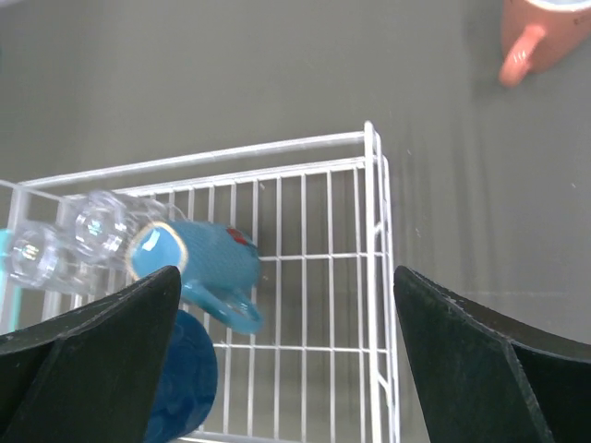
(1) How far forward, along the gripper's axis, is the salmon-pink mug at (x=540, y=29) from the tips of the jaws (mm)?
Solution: about 217 millimetres
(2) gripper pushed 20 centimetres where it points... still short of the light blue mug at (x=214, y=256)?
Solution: no
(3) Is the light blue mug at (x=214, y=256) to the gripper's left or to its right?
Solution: left
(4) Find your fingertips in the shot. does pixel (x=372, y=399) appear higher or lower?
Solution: lower
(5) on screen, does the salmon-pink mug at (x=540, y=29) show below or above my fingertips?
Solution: above
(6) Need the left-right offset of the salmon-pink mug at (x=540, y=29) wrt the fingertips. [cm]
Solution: right: 19.7 centimetres
